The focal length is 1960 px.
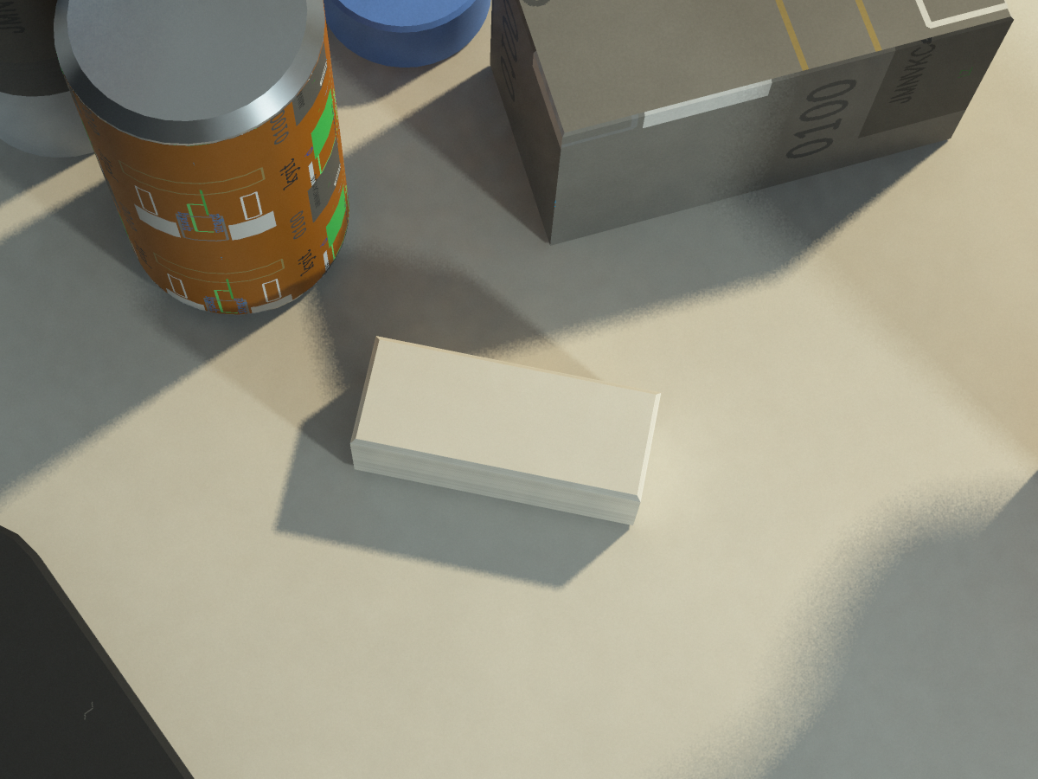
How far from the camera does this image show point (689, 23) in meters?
0.53

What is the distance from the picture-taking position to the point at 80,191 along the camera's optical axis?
59.3 centimetres

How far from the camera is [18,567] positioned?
544mm

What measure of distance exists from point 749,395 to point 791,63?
0.334ft

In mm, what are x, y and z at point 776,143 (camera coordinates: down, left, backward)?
(-71, -75, -568)

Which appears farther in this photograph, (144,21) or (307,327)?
(307,327)

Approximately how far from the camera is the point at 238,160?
0.48 meters

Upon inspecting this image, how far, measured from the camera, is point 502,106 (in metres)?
0.61

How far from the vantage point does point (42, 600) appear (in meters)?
0.54

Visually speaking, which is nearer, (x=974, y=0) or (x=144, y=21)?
(x=144, y=21)

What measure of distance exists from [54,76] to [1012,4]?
29.8 centimetres

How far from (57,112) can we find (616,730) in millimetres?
239

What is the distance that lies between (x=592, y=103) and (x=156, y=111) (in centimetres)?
12.0

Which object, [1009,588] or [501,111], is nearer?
[1009,588]

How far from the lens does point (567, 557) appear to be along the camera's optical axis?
56.0cm

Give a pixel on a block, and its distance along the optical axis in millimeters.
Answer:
(504,430), 543 millimeters

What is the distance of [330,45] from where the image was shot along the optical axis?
2.005 ft

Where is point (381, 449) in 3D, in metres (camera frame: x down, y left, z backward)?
(0.017, 0.038, -0.542)
